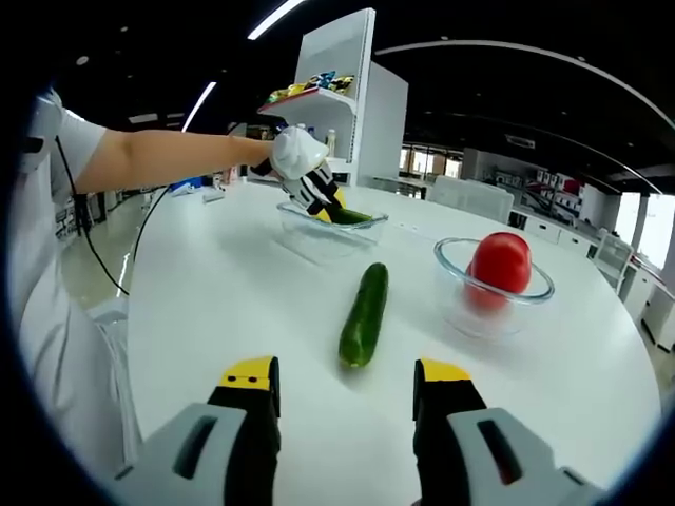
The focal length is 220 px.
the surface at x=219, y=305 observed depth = 21 centimetres
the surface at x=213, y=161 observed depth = 28 centimetres
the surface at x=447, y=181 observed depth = 107 centimetres
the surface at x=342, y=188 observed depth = 118 centimetres
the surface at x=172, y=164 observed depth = 23 centimetres
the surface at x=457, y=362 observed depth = 17 centimetres
